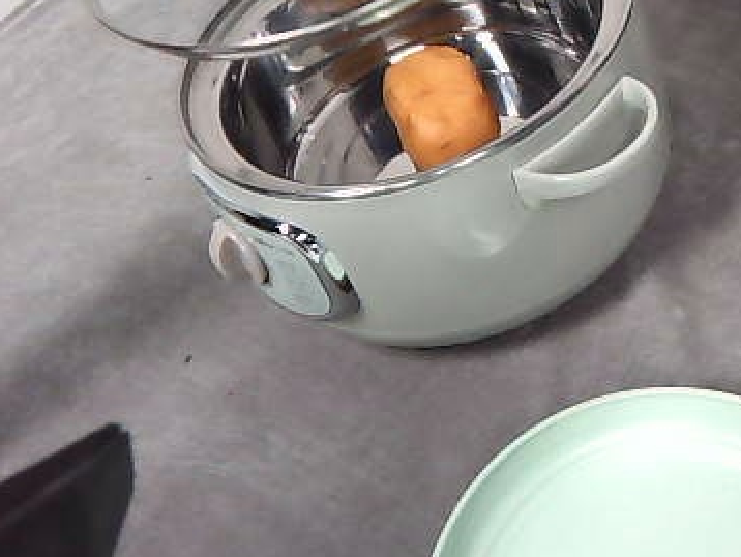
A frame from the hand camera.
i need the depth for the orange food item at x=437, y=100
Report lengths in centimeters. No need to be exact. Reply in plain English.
About 48 cm from the camera.

